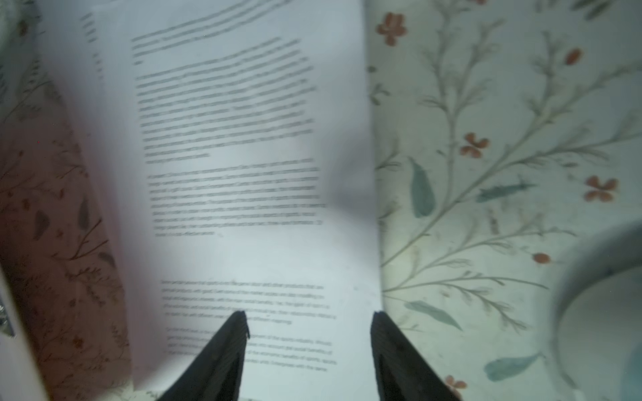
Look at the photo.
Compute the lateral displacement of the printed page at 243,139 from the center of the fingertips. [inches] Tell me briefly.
Something like 1.8 in left.
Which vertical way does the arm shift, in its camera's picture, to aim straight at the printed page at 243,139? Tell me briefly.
In the picture, up.
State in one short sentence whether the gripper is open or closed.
The gripper is open.
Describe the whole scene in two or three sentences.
A white sheet printed with paragraphs of dark text lies on a pale surface patterned with branches, leaves and small reddish-brown flowers. Two black gripper fingers reach in from the bottom edge, over the lower part of the sheet. A blurry, pale rounded object is partly visible at the right edge.
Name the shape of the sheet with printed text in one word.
Rectangular
